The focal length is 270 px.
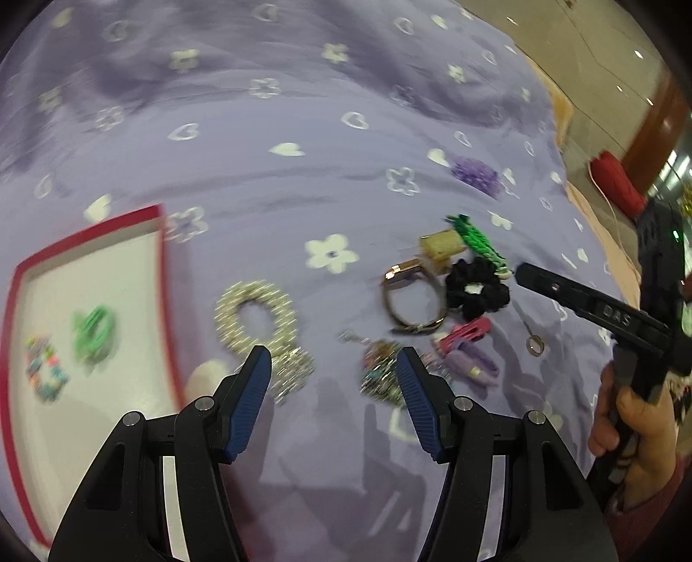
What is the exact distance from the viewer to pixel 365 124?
35.1 centimetres

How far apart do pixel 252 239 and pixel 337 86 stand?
322 millimetres

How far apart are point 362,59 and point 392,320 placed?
1.415 ft

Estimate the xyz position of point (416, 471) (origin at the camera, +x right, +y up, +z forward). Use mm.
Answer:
(54, -121, 136)

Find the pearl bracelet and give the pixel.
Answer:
[256,315]

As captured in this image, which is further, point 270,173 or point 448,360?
point 270,173

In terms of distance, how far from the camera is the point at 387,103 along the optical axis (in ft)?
1.250

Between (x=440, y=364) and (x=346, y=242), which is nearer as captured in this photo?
(x=440, y=364)

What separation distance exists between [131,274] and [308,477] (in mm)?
211

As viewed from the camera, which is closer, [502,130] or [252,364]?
[252,364]

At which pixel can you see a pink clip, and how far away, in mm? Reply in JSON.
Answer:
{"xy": [465, 335], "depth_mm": 201}

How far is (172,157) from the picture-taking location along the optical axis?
247 mm

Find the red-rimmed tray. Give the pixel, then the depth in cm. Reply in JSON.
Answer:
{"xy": [161, 276], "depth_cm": 16.9}

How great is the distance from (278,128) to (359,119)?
13.3 cm

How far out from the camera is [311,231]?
0.771ft

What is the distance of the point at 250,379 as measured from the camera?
0.296 feet

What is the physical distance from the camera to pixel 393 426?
0.157 metres

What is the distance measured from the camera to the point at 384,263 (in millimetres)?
231

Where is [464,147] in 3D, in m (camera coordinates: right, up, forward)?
(0.249, 0.264, 0.418)

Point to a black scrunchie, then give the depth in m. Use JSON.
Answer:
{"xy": [476, 289], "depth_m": 0.219}

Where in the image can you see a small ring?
(534, 345)

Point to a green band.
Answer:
(93, 331)

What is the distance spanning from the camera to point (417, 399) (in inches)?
3.42
